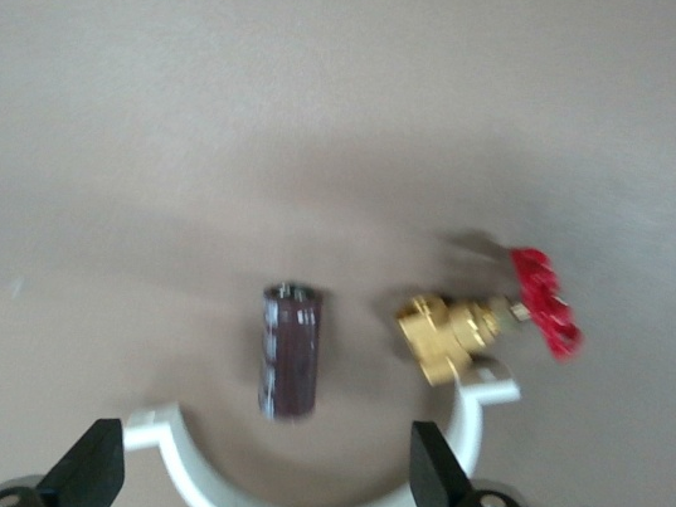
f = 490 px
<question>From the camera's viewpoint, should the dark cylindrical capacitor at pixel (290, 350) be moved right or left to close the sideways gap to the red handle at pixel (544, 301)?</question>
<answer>right</answer>
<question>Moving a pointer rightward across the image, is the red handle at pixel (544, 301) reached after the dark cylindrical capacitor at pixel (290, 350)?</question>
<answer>yes</answer>
